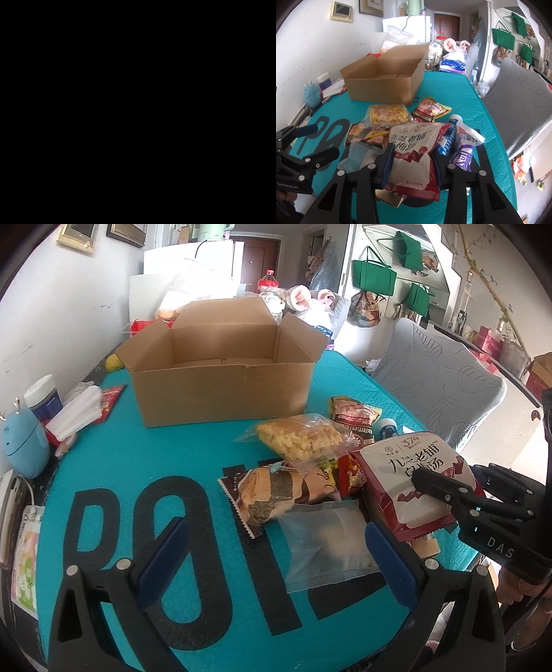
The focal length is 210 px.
Input: In terms of depth, which comes first from the camera: the seaweed roll pack located at (273, 493) or the teal mat located at (138, 458)?
Output: seaweed roll pack
Input: In terms of depth, which comes first from the camera: the spot at (338, 629) or the spot at (299, 428)?
Output: spot at (338, 629)
Input: In terms of depth, which comes first from the camera: the yellow puffed-rice cake pack located at (301, 438) or the translucent white packet located at (328, 545)?
Output: translucent white packet
Input: In terms of depth, which comes first from the camera: the spot at (150, 505) or the grey chair located at (435, 386)?
Output: spot at (150, 505)
Input: In terms of depth, which comes first from the camera: the spot at (282, 311) or the spot at (238, 424)?
Output: spot at (238, 424)
Input: In terms of depth, which comes first from the camera: the spot at (263, 579) or the spot at (434, 492)?
Output: spot at (434, 492)
Input: Could you tell me how far apart the seaweed roll pack located at (273, 493) and the yellow puffed-rice cake pack located at (301, 438) really are, in centimeters? Leave out the unit.
Output: 5.5
